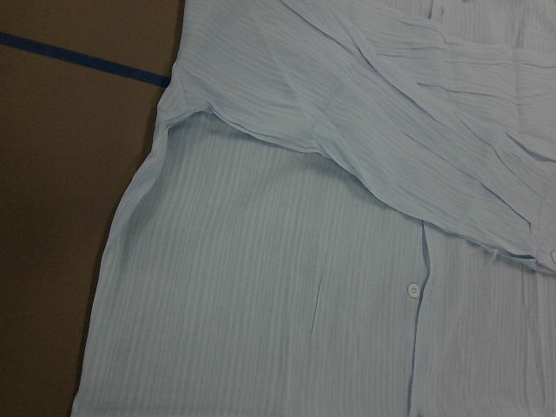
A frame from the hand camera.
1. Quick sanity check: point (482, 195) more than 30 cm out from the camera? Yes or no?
yes
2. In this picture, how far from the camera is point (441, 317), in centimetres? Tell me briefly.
Point (441, 317) appears at a camera distance of 36.1 cm.
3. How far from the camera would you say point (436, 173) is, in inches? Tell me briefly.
From the lens, point (436, 173) is about 15.3 in away.
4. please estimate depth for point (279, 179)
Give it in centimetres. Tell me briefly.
From where the picture was taken, point (279, 179) is about 34.3 cm away.
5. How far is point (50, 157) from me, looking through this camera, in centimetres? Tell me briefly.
The depth of point (50, 157) is 29.4 cm.
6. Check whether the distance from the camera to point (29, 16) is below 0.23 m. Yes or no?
no
